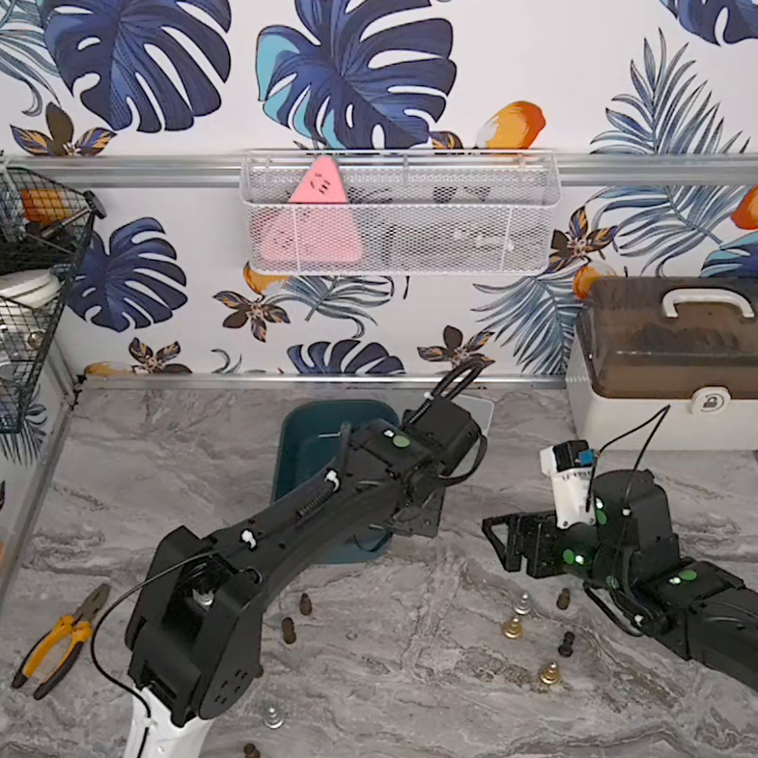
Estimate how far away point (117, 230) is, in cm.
104.7
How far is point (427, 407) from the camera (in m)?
0.75
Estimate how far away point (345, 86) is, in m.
0.89
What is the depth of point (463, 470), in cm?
77.2
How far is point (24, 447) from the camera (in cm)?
115.3
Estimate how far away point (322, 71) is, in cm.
86.9
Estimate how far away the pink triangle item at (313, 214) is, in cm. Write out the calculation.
Opposite edges: (313, 163), (313, 266)
Actual size: about 12.6 cm
Size in pixels = 266 - 163 = 103 px
Focal length: about 720 px
Distance = focal length * actual size / size in pixels = 720 * 12.6 / 103 = 88.1 cm
